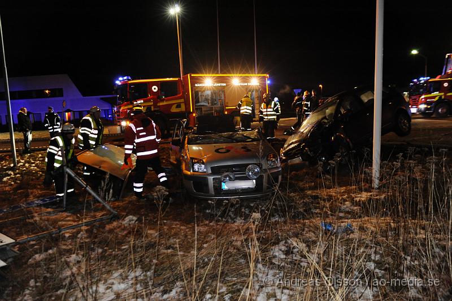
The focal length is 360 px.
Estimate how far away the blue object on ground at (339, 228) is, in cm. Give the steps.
Edge pixels: (321, 227), (353, 228)
Physical size ≈ 36.8 cm
Size in pixels = √((353 − 321)² + (228 − 227)²) = 32 px
Depth = focal length × physical size ÷ size in pixels = 360 × 36.8 ÷ 32 = 414.0 cm
